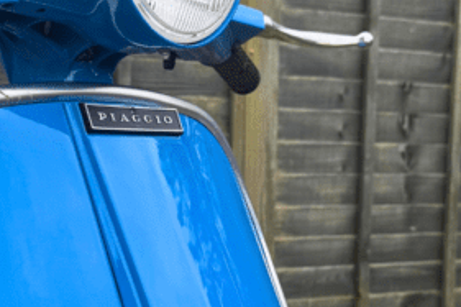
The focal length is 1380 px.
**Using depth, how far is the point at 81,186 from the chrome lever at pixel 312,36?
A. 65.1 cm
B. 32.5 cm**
B.

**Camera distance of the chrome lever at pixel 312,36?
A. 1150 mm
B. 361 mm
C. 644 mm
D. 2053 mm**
A.

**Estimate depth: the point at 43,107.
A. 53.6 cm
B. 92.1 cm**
B.

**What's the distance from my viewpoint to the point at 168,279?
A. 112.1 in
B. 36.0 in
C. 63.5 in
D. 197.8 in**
B.

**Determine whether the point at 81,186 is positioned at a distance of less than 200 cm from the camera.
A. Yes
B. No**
A.

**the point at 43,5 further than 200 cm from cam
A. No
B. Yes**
A.

